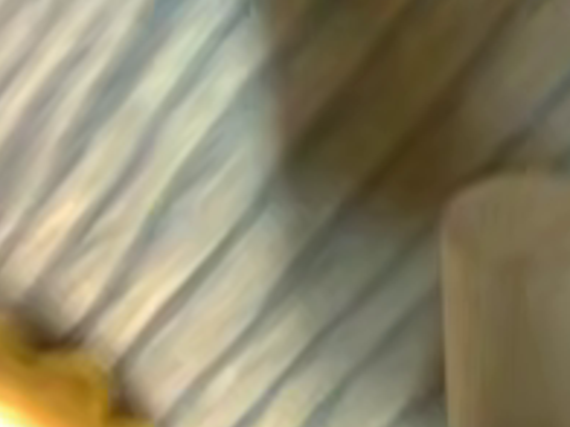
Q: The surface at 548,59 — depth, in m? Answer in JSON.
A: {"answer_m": 0.122}
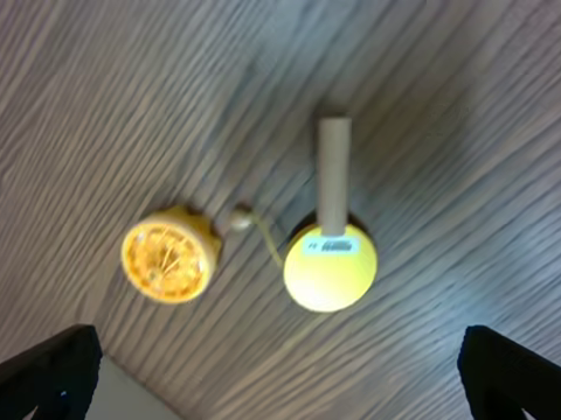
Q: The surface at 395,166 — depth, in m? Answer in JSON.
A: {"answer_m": 0.193}
